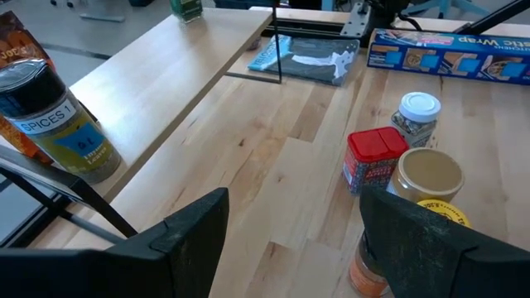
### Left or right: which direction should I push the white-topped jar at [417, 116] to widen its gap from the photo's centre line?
right

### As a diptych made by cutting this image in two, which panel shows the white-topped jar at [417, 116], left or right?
right

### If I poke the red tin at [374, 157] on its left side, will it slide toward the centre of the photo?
no

